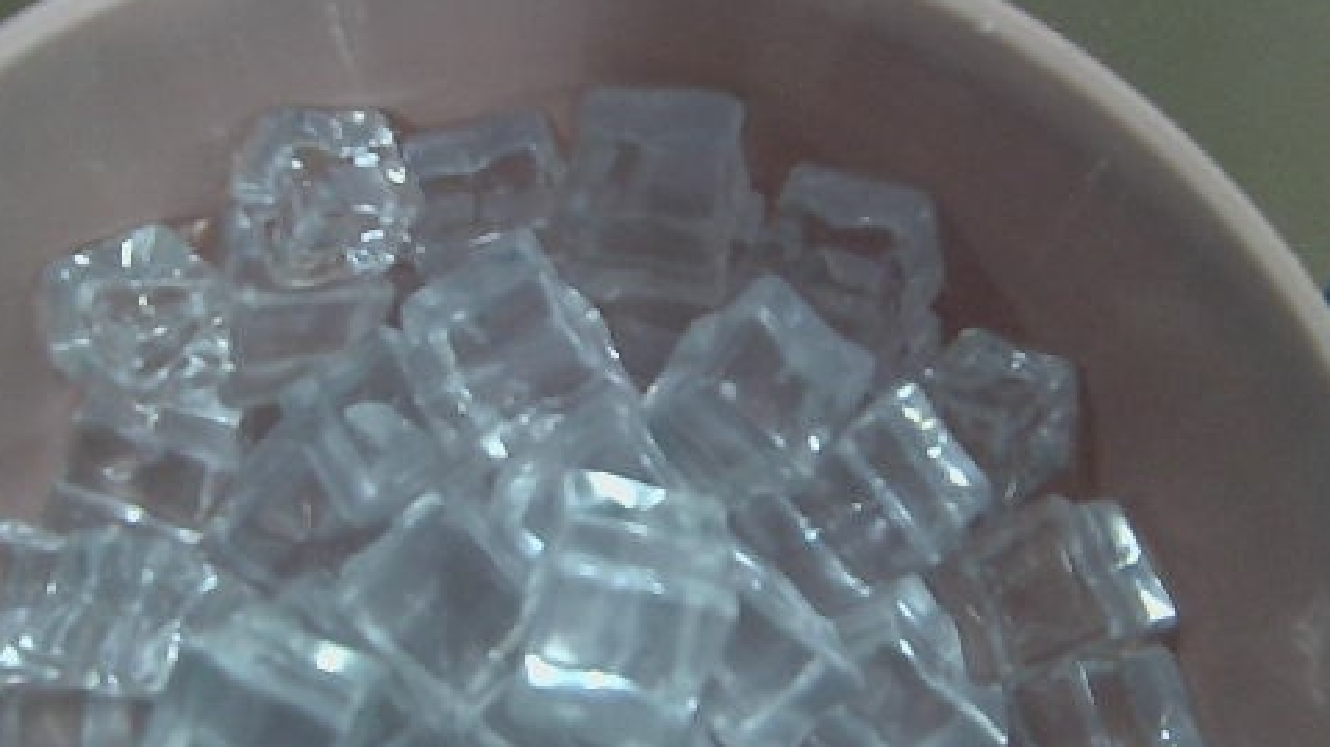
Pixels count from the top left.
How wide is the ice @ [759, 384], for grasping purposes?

Around 2.4 centimeters

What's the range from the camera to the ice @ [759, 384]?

Around 17.0 centimeters

